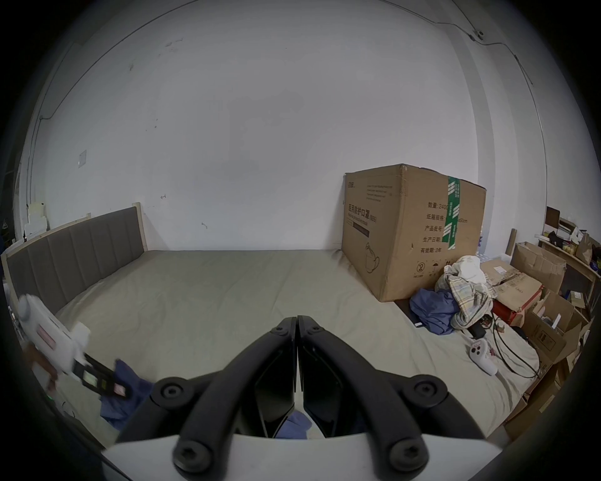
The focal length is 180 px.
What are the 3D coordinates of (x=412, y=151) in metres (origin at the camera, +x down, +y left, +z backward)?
(-0.646, -0.804, -1.013)

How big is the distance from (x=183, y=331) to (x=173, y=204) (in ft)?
3.178

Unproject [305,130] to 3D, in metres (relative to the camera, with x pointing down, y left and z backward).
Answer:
(-0.678, -0.031, -0.960)

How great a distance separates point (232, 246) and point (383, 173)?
0.994 m

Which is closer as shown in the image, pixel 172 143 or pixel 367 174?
pixel 367 174

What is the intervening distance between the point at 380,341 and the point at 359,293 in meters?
0.259

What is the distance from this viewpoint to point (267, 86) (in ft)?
2.765

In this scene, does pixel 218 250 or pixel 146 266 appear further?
pixel 218 250

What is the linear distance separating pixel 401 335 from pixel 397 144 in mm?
1168

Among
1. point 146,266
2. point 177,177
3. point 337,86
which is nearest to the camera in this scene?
point 146,266

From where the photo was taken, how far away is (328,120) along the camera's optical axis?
0.941 meters

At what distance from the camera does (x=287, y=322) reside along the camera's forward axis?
0.099m

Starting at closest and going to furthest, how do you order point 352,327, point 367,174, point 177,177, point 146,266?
point 352,327 → point 367,174 → point 146,266 → point 177,177

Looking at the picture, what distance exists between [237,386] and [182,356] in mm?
484

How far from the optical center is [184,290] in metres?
0.631

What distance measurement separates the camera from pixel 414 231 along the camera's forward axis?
528 millimetres

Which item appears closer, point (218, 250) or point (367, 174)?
point (367, 174)

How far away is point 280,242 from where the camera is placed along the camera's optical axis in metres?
1.164

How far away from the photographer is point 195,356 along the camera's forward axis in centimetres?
34.9

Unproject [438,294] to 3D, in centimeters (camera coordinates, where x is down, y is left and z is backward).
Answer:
(18.5, -47.8, -48.2)

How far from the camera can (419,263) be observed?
56.6cm

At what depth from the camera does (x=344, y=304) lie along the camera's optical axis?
23.83 inches

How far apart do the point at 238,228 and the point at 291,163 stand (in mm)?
531
